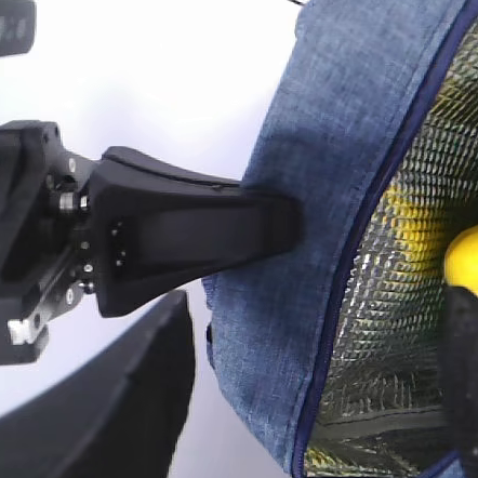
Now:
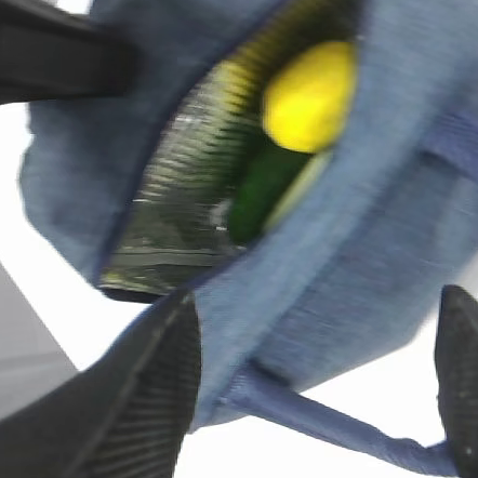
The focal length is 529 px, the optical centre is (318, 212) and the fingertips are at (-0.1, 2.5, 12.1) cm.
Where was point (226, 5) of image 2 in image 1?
[365, 130]
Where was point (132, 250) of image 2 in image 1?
[350, 417]
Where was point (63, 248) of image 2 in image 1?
[259, 432]
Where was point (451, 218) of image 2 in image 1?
out of view
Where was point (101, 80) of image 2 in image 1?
[265, 240]
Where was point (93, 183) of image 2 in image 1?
[280, 351]
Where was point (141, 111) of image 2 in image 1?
[316, 263]
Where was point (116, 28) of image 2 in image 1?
[265, 185]
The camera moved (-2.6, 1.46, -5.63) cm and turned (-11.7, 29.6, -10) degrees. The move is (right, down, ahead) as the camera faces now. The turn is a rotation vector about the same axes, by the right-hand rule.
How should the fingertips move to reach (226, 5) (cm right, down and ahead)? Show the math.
Same point in image 1: (365, 130)
Lens distortion: small
With the camera's turn undone = (365, 130) rotated by (11.7, -29.6, 10) degrees = (99, -16)
Disparity in x = 99 - 226 = -127 px
Pixels from centre = 99 - 318 = -219 px
Depth = (focal length * move right - pixels from centre * move ahead) / disparity = (529 * (-2.6) - (-219) * (-5.63)) / (-127) = (-1375.4 - 1232.97) / (-127) = -2608.37 / (-127) = 20.5 cm
Right of the camera = (x - centre x) * depth / focal length = (226 - 318) * 20.5 / 529 = -3.6 cm
Down from the camera = (y - centre y) * depth / focal length = (5 - 212) * 20.5 / 529 = -8.0 cm
Offset = (right, down, depth) - fingertips = (-3.6, -8.0, 20.5) - (-0.1, 2.5, 12.1) = (-3.5, -10.5, 8.4) cm
If I closed now, would that point be between the fingertips? no
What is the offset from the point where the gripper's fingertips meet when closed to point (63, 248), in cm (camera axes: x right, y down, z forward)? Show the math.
Same point in image 1: (259, 432)
Lens distortion: small
With the camera's turn undone = (259, 432) rotated by (11.7, -29.6, 10) degrees = (-87, 306)
Disparity in x = -87 - 63 = -150 px
Pixels from centre = -87 - 318 = -405 px
Depth = (focal length * move right - pixels from centre * move ahead) / disparity = (529 * (-2.6) - (-405) * (-5.63)) / (-150) = (-1375.4 - 2280.15) / (-150) = -3655.55 / (-150) = 24.4 cm
Right of the camera ≈ -11.6 cm
Down from the camera ≈ 1.6 cm
Offset = (right, down, depth) - fingertips = (-11.6, 1.6, 24.4) - (-0.1, 2.5, 12.1) = (-11.5, -0.9, 12.3) cm
If I closed now, would that point be between the fingertips? no
